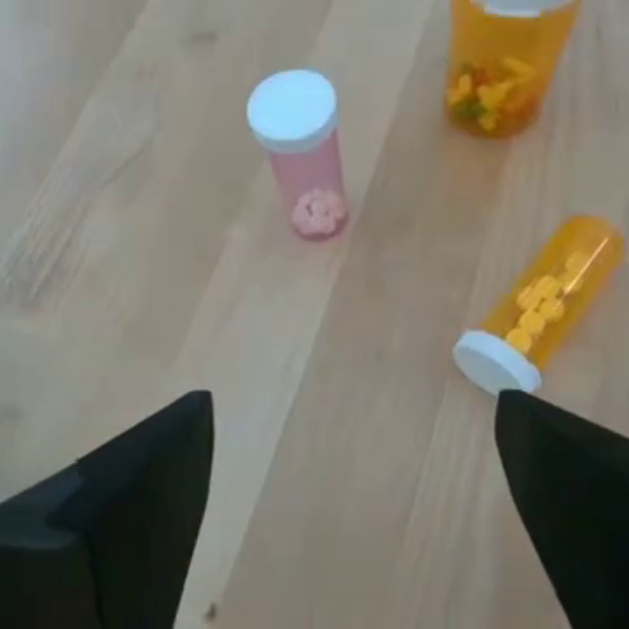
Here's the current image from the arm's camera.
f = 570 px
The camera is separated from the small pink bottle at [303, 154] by 16.6 cm.
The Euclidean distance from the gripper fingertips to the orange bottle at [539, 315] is 9.3 cm.
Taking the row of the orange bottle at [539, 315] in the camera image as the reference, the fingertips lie below it.
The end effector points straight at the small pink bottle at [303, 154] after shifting 1.1 cm to the left and 4.4 cm up.
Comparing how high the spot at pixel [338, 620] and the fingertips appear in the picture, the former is lower.
